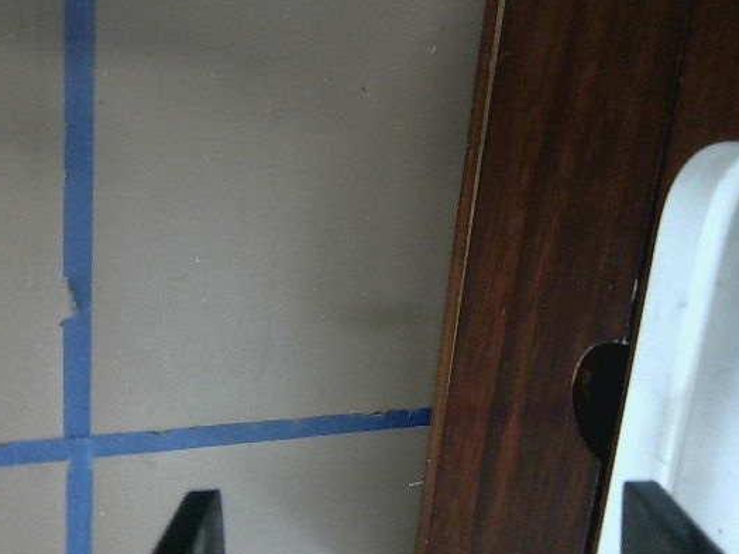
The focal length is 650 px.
Quick one: depth of the surface at <253, 406>? Report lengths in cm. Answer: 28.9
Depth check: is the surface at <494, 128> in front of the surface at <698, 303> from the camera's point of view? Answer: no
What's the z-distance of the surface at <499, 426> from the camera? Report lengths in cm. Answer: 27.0
How far is the surface at <499, 426> located from the surface at <494, 128>? Report lengths in cm. Answer: 12.4
Is the surface at <188, 234> at less than 10 cm from the camera? Answer: no
How far is the surface at <61, 320> to the surface at <253, 406>? Report lengths in cm. Answer: 8.7
For this image, determine the depth of the surface at <485, 188>. Report lengths in cm. Answer: 27.9
How far does the surface at <61, 320> lie from the point of view of this shot? Report lengths in cm. Answer: 25.1
